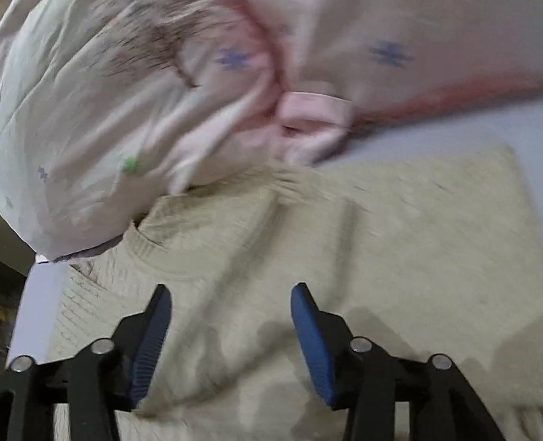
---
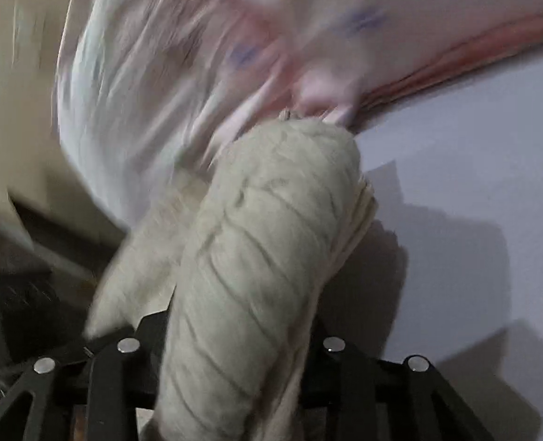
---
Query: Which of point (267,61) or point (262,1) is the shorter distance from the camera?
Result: The closer one is point (262,1).
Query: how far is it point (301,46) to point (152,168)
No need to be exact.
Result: Best guess: 23 centimetres.
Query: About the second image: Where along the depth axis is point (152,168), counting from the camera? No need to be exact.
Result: I'd say 33 centimetres.
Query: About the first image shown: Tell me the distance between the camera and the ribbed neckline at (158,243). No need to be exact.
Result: Around 28 centimetres.
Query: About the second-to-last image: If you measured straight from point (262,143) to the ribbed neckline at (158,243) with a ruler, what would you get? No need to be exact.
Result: My estimate is 14 centimetres.
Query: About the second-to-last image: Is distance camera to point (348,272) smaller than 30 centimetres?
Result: Yes.
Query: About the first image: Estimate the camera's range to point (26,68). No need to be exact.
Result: Close to 16 centimetres.
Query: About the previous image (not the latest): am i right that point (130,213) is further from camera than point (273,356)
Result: Yes.
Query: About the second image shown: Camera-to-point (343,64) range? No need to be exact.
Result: The camera is 19 centimetres from point (343,64).
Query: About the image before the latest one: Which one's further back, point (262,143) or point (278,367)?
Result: That's point (262,143).
